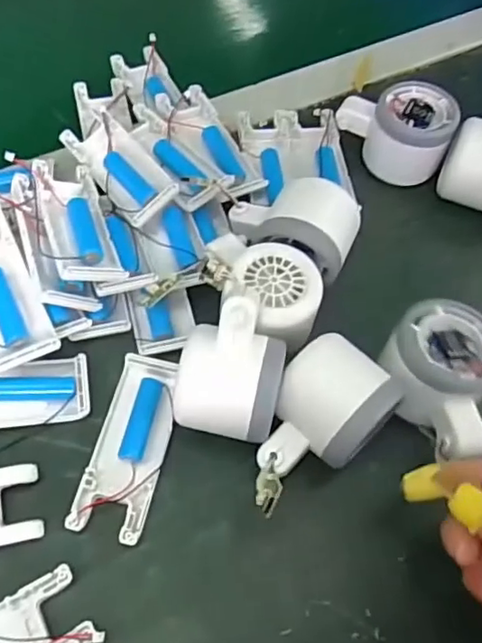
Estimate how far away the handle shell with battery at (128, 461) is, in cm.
33.7
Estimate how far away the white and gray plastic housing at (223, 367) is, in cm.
32.4
